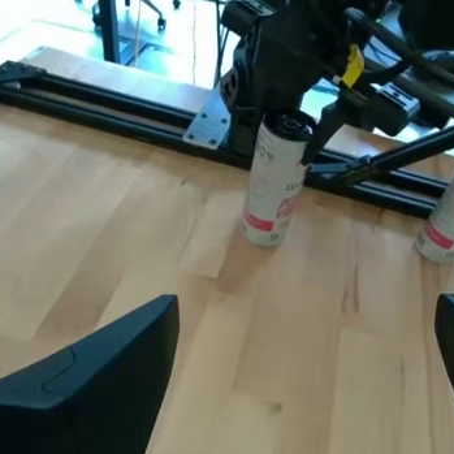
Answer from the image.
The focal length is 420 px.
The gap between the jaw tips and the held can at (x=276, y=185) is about 326 mm.
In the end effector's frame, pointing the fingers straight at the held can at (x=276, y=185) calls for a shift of 1 mm right and 40 mm down.
